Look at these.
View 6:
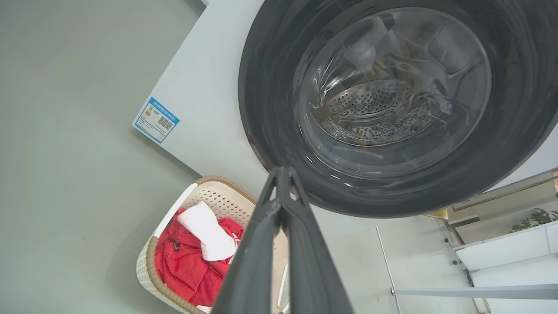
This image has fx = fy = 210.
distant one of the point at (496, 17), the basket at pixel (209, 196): The basket at pixel (209, 196)
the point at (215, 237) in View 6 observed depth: 433 millimetres
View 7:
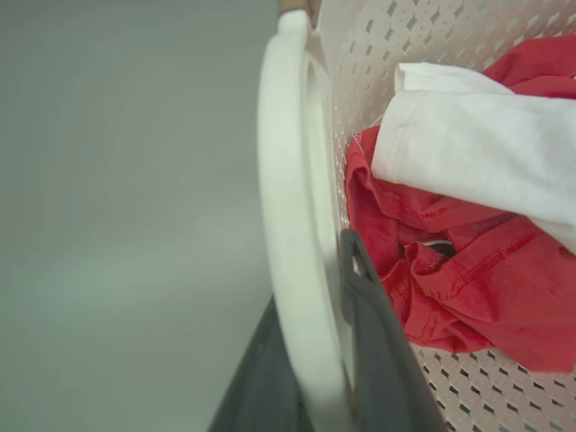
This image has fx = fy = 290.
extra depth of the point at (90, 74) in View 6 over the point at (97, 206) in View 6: 88 millimetres
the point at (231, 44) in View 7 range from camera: 379 millimetres
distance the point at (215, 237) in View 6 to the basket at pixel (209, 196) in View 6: 103 millimetres
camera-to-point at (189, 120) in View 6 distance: 456 millimetres
